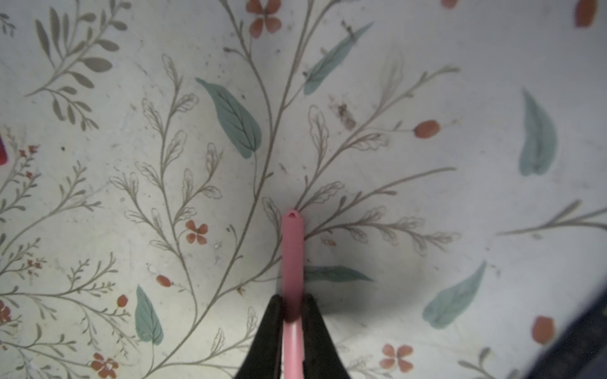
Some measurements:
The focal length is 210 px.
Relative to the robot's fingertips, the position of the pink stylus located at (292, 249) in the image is higher.
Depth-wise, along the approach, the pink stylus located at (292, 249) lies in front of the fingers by 5 millimeters.
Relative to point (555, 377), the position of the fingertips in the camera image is higher.
